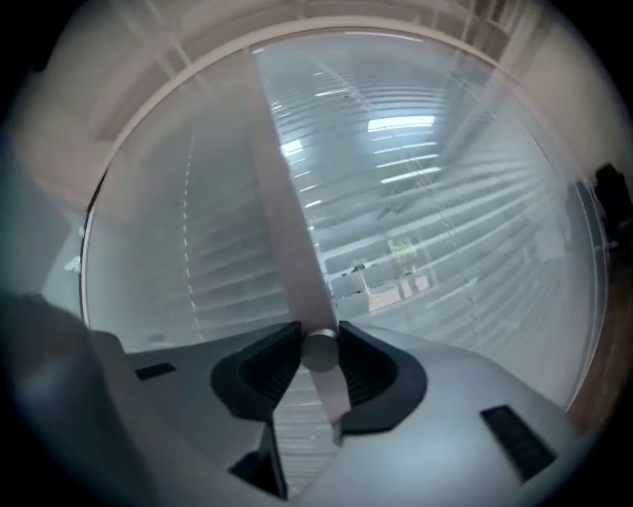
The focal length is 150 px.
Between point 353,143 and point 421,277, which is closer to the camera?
point 421,277

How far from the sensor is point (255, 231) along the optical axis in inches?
6.29

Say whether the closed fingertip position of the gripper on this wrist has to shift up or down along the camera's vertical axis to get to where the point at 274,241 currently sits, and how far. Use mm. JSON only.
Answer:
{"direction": "up", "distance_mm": 62}

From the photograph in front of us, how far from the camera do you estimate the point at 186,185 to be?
0.192 meters

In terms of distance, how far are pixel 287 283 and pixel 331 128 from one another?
0.680 ft

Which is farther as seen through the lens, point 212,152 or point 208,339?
point 212,152

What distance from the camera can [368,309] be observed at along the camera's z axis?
133 mm

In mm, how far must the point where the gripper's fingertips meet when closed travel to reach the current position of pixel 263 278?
71

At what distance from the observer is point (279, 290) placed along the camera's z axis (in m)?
0.146

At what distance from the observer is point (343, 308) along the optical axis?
0.135m

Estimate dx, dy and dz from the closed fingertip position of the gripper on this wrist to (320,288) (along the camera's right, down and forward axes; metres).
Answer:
(0.010, -0.024, 0.007)

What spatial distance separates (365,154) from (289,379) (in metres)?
0.231

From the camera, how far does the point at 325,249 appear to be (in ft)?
0.475

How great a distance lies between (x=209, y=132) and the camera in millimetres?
209

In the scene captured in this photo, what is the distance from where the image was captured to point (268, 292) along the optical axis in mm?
148

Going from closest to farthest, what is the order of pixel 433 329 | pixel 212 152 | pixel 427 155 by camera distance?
pixel 433 329 < pixel 427 155 < pixel 212 152

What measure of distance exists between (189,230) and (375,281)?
25.2 centimetres

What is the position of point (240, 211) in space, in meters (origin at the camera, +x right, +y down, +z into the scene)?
(-0.093, -0.048, 0.167)

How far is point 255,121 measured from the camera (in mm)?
158

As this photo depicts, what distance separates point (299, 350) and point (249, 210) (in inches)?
6.05

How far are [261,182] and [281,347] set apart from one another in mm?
143

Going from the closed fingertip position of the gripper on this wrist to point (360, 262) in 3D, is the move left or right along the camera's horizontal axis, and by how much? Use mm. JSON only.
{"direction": "right", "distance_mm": 48}

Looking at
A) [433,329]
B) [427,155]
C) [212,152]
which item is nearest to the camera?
[433,329]

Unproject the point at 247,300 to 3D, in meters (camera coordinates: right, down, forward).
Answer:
(-0.076, 0.054, 0.151)

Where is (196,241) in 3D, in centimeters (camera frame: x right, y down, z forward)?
(-16.6, -1.4, 17.2)

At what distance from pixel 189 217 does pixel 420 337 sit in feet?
1.093

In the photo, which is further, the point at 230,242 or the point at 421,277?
the point at 230,242
